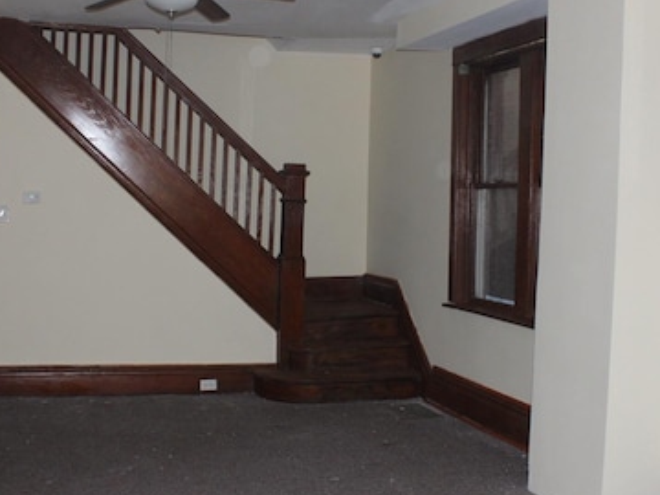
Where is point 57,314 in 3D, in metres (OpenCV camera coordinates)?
(-1.82, 0.45, 5.87)

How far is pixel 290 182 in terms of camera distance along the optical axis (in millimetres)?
5979

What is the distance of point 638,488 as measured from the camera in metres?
3.52

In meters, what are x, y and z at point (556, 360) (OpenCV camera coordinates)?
(0.98, 0.49, 3.78)

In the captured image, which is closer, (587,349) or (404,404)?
(587,349)

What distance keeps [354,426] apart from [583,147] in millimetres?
2310

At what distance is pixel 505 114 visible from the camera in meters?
5.23

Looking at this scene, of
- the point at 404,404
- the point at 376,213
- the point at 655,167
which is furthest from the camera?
the point at 376,213

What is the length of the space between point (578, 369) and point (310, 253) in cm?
352

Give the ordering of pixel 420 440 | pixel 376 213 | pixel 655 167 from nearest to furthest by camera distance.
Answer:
pixel 655 167 < pixel 420 440 < pixel 376 213

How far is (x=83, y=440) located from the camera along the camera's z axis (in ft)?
15.4

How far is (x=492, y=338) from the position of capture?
16.8 ft

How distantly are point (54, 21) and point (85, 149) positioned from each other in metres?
0.84

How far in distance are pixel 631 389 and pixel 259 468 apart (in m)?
1.82

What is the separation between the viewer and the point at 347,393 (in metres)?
5.81

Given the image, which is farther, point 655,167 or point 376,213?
point 376,213

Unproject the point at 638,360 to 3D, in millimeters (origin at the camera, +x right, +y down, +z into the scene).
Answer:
(1233, 450, 3478)

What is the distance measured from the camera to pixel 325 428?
5.10 m

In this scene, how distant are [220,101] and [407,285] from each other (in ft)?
6.45

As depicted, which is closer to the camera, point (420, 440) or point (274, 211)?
point (420, 440)

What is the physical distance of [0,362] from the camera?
5.79 m

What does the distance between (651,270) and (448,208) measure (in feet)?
7.42

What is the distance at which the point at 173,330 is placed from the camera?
604 centimetres
